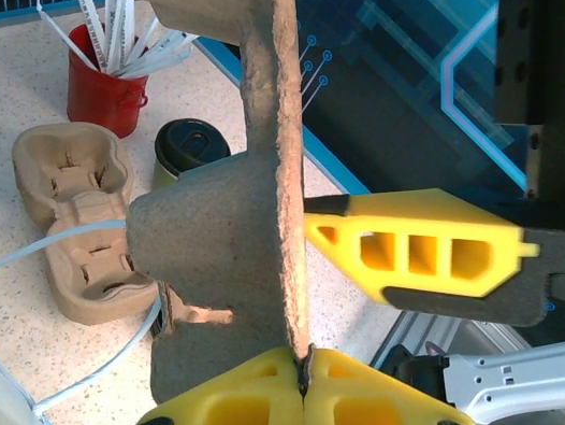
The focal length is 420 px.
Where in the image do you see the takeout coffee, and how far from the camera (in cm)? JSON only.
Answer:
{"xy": [191, 146], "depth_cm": 48.1}

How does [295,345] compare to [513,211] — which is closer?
[295,345]

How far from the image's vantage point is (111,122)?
556mm

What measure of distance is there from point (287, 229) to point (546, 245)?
6.2 cm

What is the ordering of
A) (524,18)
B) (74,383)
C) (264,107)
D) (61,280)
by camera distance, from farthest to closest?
1. (74,383)
2. (61,280)
3. (524,18)
4. (264,107)

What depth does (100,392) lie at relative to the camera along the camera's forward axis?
0.427m

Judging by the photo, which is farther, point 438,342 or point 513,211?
point 438,342

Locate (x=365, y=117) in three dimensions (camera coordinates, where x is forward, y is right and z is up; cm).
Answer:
(70.6, 14.2, 16.0)

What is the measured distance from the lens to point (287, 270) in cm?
8.1

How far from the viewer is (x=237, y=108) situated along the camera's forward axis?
729 millimetres

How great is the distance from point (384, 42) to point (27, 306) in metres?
0.578

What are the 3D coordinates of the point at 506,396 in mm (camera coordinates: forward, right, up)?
(375, 209, -171)

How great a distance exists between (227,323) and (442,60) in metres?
0.583

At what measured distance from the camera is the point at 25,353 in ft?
1.372

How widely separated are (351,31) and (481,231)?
621mm

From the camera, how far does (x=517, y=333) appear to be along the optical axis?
2.410 ft

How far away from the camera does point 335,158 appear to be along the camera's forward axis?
2.549ft

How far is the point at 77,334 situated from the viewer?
44.6 centimetres
